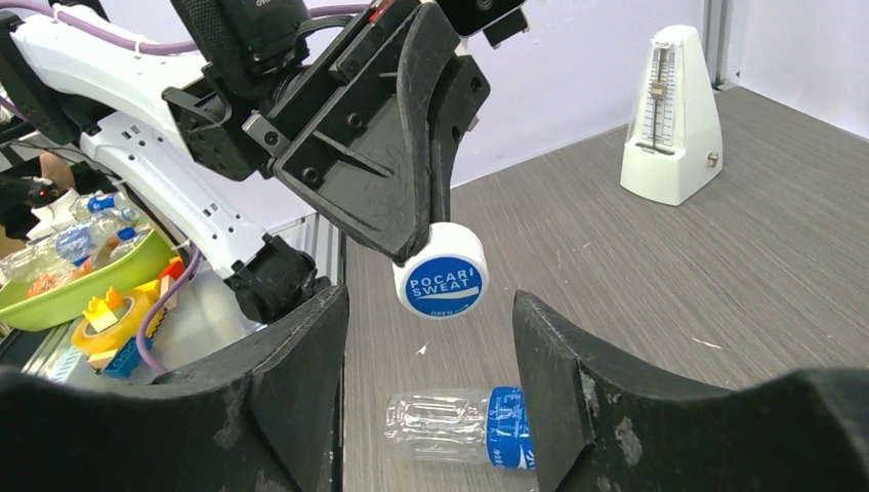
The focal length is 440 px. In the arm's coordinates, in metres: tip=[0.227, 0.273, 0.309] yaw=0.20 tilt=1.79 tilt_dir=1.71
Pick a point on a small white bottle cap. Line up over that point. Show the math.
Small white bottle cap: pixel (443, 272)
Spot straight below the gripper: (427, 297)
Gap right in the picture ≈ 0.008 m
Gap up in the picture ≈ -0.004 m
Picture right, in the arm's axes = (cos(yaw), sin(yaw)) = (cos(0.20), sin(0.20)) = (0.980, 0.199)
Picture up, in the arm's axes = (-sin(yaw), cos(yaw)) = (-0.199, 0.980)
Move = gap right · picture right + gap up · picture up = 0.008 · (0.980, 0.199) + (-0.004) · (-0.199, 0.980) = (0.009, -0.002) m
New position = tip + move = (0.227, 0.273) + (0.009, -0.002) = (0.236, 0.271) m
Length of the move = √(0.009² + (-0.002)²) = 0.009 m
Lined up already (within 0.02 m)? 0.009 < 0.02, so yes
